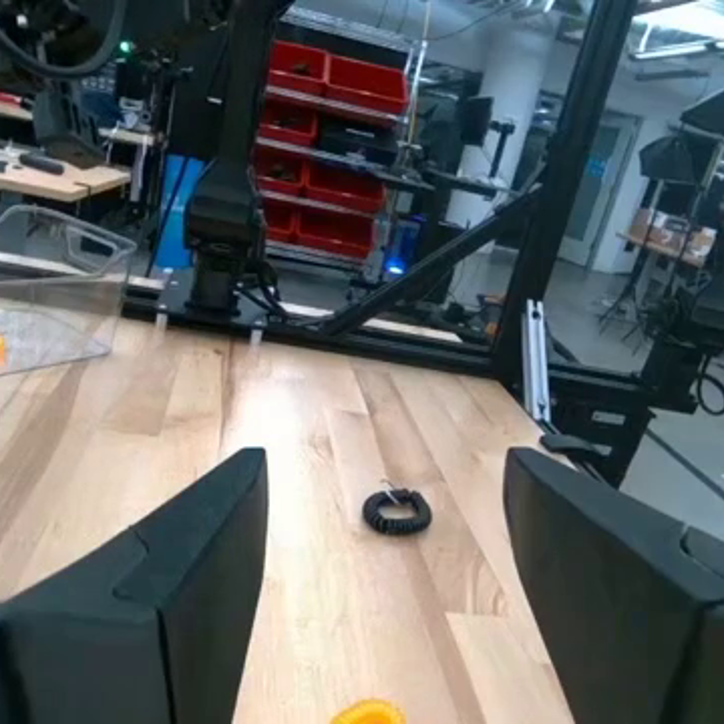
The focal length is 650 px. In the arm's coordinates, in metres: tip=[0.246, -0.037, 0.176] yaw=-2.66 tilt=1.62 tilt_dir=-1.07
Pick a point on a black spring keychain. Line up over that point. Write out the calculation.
Black spring keychain: pixel (391, 525)
Going straight down, the gripper lands: below the image
Error right in the image ≈ 0.070 m
Error up in the image ≈ 0.296 m
Image right, in the arm's axes = (cos(yaw), sin(yaw)) = (cos(-2.66), sin(-2.66)) = (-0.886, -0.463)
Image up, in the arm's axes = (-sin(yaw), cos(yaw)) = (0.463, -0.886)
Move = error right * image right + error up * image up = 0.070 * (-0.886, -0.463) + 0.296 * (0.463, -0.886) = (0.075, -0.295) m
New position = tip + move = (0.246, -0.037) + (0.075, -0.295) = (0.321, -0.332) m
Length of the move = sqrt(0.075^2 + (-0.295)^2) = 0.304 m
Lined up to begin with (within 0.02 m)? 0.304 >= 0.02, so no
